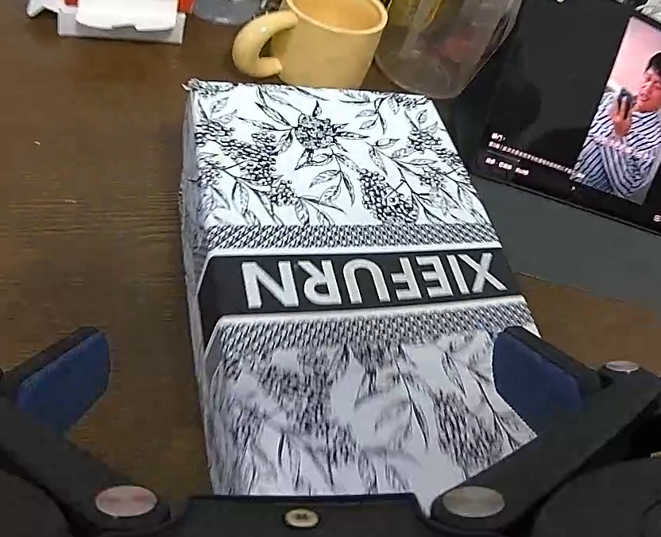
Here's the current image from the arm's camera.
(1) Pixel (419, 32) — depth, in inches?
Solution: 20.0 in
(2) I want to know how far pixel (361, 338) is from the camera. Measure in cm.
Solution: 24.5 cm
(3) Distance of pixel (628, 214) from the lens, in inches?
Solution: 20.2 in
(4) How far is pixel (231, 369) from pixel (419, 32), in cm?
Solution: 40.0 cm
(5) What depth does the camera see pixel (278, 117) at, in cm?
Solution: 30.6 cm
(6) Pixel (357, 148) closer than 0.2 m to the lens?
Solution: no
